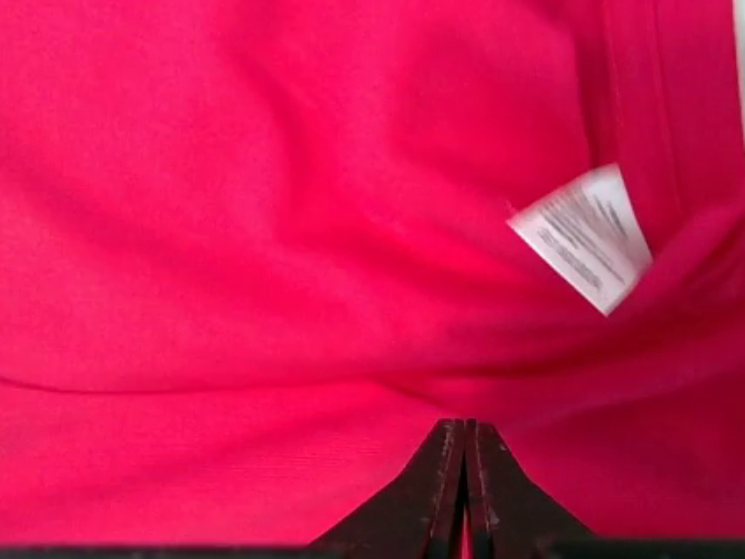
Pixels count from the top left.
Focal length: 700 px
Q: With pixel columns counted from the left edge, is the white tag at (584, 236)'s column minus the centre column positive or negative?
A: Positive
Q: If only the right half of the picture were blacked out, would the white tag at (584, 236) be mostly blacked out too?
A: Yes
